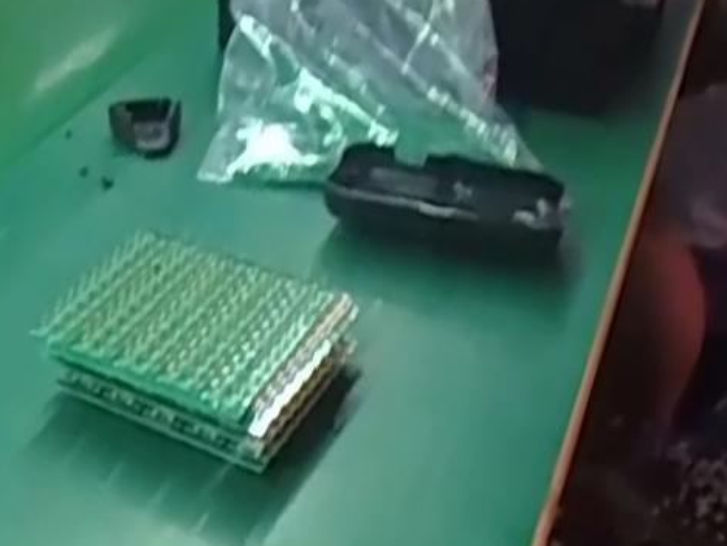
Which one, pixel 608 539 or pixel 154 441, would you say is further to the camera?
pixel 608 539

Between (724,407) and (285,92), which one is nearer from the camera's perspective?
(285,92)

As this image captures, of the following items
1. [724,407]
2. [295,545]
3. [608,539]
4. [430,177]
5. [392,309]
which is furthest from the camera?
[724,407]

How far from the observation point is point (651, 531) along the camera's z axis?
0.862m

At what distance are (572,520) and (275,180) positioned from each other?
0.422 m

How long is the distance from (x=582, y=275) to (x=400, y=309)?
0.270 ft

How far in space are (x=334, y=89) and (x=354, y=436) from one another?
0.241 m

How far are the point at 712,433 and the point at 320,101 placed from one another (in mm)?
526

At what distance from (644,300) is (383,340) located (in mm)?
672

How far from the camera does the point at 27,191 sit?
0.548 metres

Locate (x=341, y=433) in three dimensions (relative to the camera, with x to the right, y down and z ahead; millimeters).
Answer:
(-8, 60, 434)

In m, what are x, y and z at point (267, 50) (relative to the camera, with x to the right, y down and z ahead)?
(-0.052, -0.120, 0.615)

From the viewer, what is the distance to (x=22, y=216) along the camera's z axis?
0.528 metres

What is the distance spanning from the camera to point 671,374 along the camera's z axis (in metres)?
1.152

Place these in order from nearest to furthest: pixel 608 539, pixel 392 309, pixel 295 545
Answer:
pixel 295 545 < pixel 392 309 < pixel 608 539

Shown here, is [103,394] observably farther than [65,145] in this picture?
No

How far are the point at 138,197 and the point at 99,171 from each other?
0.038m

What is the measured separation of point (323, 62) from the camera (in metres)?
0.623

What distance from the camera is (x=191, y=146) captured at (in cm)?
60.5

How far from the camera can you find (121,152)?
1.957 feet

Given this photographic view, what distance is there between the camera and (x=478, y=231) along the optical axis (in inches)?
21.29

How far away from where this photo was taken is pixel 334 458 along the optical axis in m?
0.426

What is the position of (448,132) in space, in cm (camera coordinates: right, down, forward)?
(4.4, -7.3, 59.2)
